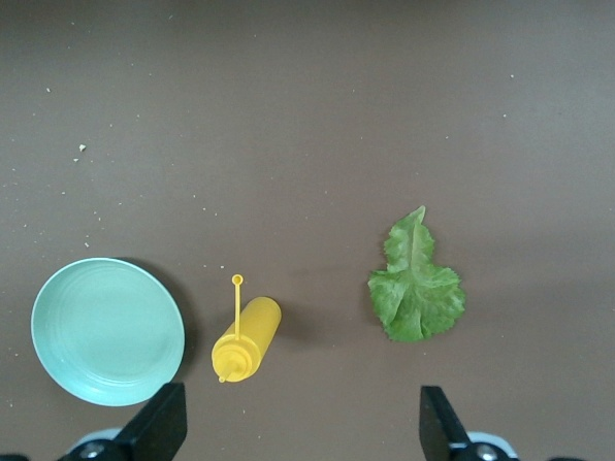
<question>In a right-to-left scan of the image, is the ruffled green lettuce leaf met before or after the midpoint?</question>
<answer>before</answer>
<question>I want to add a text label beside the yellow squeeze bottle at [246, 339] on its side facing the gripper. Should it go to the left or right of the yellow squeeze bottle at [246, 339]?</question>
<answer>right</answer>
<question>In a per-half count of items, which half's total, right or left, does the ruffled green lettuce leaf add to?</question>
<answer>right</answer>
